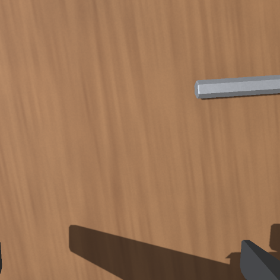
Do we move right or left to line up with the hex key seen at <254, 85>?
right
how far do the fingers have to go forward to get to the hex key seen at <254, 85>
approx. 27 mm
